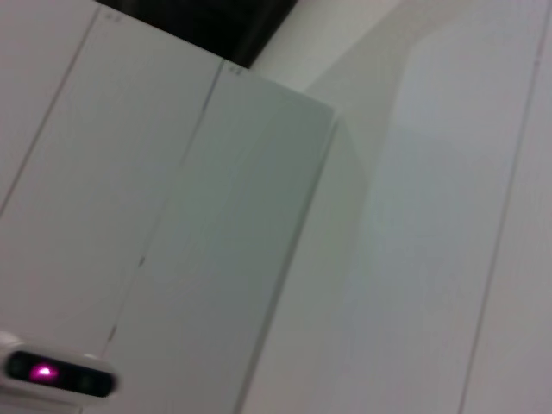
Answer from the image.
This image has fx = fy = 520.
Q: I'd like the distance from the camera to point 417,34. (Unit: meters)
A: approximately 1.114 meters
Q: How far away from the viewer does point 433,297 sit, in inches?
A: approximately 29.4 inches
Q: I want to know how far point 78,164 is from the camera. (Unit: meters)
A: approximately 1.295 meters
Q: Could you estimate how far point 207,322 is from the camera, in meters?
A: approximately 1.307 meters
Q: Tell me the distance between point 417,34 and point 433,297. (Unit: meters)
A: approximately 0.621 meters
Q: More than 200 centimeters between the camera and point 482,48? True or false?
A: false
